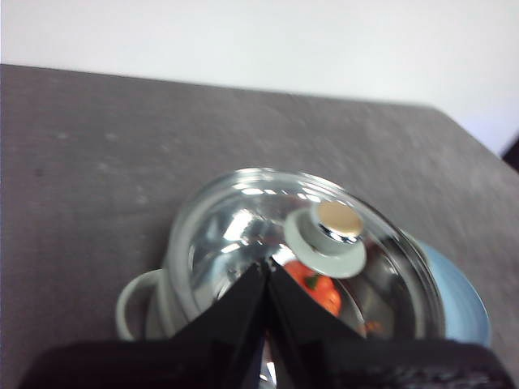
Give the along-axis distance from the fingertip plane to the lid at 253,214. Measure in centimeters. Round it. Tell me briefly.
23 centimeters from the fingertips.
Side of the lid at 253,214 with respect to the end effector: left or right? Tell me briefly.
Left, I think.
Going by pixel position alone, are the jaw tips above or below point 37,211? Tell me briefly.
The jaw tips appear below point 37,211 in the picture.
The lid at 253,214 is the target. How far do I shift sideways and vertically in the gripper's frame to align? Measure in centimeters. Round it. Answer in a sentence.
Shift 1 centimeter left and 8 centimeters down.
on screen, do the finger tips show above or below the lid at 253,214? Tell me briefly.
The finger tips appear below the lid at 253,214 in the image.
